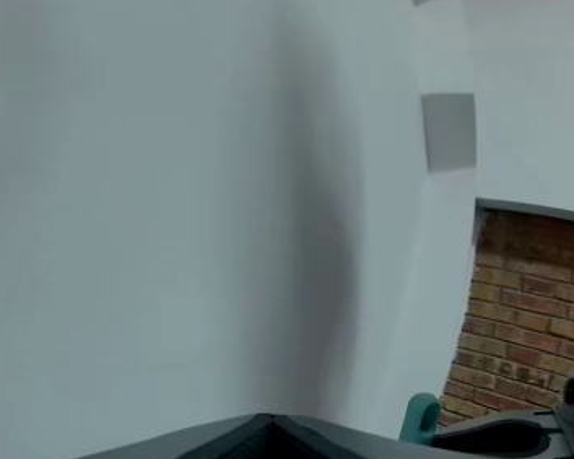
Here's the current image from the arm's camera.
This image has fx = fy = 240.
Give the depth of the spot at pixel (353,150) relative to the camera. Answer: 12.2 inches
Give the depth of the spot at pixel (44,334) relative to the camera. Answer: 3.0 inches
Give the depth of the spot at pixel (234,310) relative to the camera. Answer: 6.7 inches
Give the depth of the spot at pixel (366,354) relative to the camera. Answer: 16.6 inches
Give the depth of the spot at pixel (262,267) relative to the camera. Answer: 7.6 inches
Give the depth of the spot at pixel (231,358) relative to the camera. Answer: 6.5 inches
